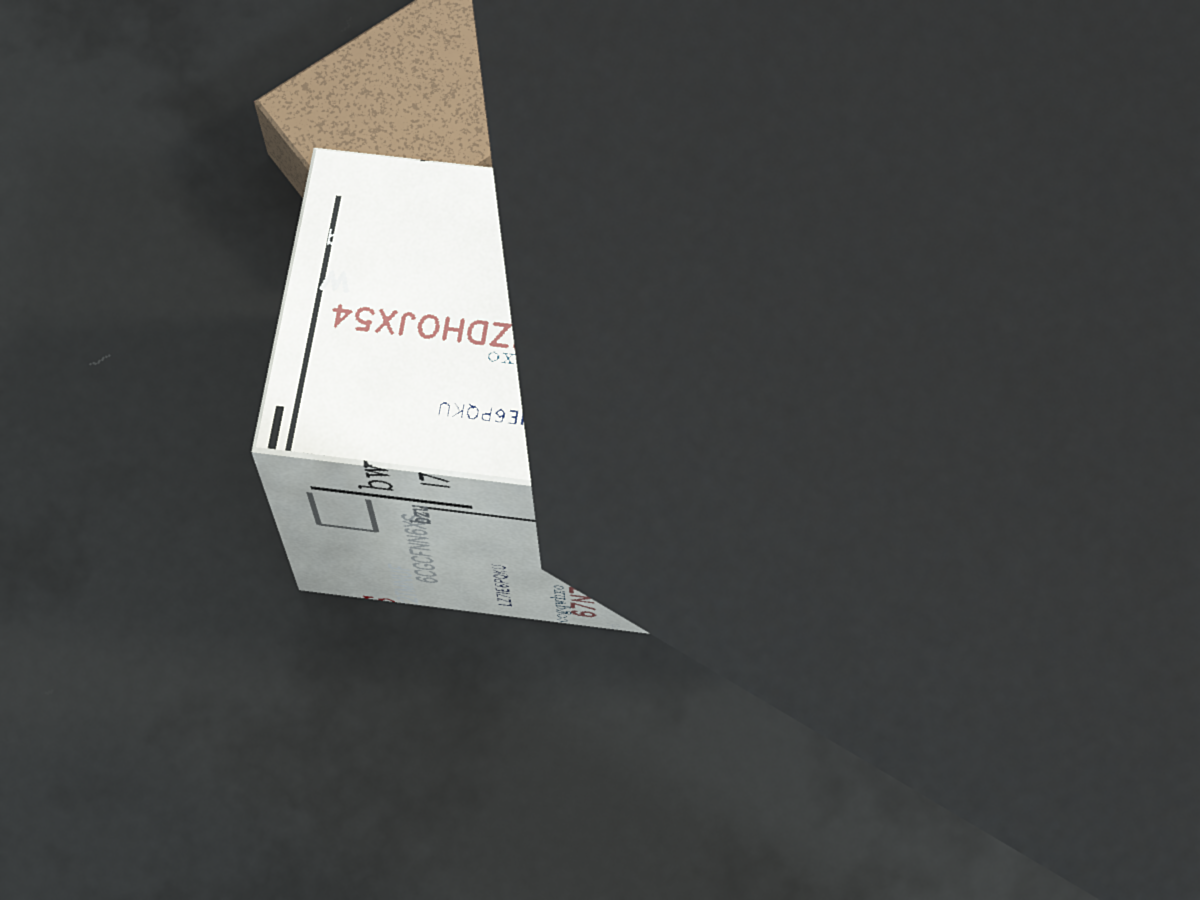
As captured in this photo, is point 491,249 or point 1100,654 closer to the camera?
point 1100,654

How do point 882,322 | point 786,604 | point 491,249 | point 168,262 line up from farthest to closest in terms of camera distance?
point 168,262
point 491,249
point 786,604
point 882,322

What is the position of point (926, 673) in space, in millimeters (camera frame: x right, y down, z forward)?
(51, 35, 446)

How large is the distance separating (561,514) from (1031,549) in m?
0.12

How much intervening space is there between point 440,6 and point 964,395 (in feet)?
1.02

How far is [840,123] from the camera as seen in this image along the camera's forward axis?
0.32 m

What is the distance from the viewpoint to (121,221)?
2.135ft

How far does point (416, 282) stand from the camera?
1.828ft

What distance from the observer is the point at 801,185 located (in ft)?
1.09

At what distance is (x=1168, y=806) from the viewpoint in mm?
434

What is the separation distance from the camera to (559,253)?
391 millimetres

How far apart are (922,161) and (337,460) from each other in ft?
0.82

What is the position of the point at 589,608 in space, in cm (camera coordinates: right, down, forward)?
(-0.2, 3.3, 59.9)

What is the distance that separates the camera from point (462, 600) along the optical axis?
605 mm

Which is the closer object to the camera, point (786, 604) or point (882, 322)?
point (882, 322)

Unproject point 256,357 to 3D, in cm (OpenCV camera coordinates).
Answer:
(-7.6, -2.0, 63.6)

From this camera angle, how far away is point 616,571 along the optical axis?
1.617 feet

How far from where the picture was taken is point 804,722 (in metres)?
0.50

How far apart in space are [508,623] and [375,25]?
138 millimetres

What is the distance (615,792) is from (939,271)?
0.28 meters

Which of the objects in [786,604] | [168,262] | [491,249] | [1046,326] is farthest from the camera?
[168,262]
